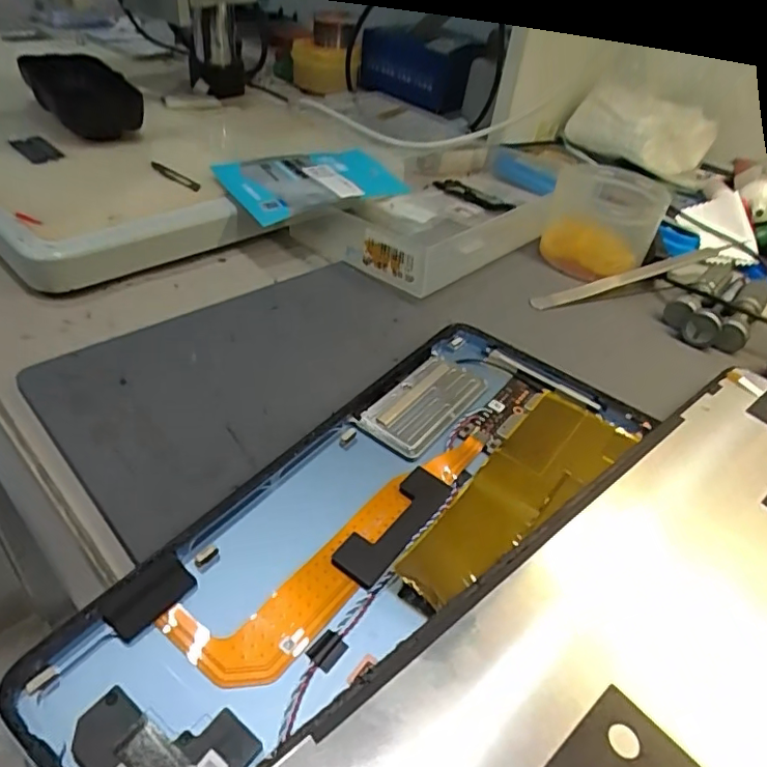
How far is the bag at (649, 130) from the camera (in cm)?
46.5
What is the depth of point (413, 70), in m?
0.551
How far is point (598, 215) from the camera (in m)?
0.336
